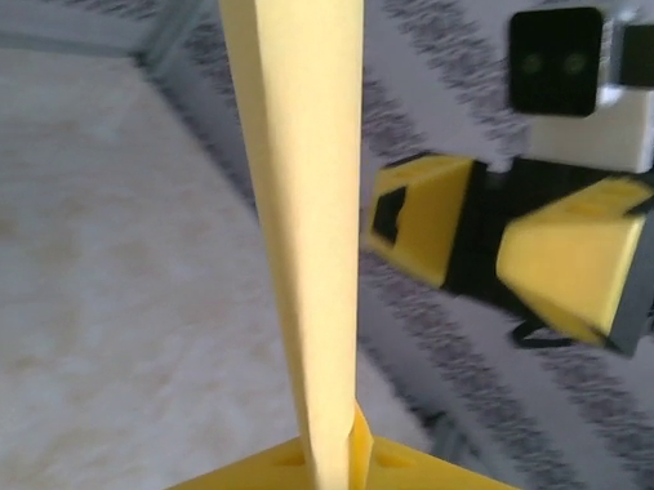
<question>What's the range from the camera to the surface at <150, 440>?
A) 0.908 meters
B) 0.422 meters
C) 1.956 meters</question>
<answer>B)</answer>
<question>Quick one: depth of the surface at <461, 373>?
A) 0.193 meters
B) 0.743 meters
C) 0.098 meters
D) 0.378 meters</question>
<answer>B)</answer>
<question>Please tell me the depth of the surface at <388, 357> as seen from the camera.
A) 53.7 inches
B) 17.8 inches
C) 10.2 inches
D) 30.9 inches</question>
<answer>D)</answer>
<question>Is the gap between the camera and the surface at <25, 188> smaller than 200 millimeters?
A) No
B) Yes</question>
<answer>A)</answer>
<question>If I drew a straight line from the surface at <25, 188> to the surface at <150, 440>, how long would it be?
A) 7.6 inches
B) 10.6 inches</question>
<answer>B)</answer>
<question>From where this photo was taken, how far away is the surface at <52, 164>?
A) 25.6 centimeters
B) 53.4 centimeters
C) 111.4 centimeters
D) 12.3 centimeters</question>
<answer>B)</answer>
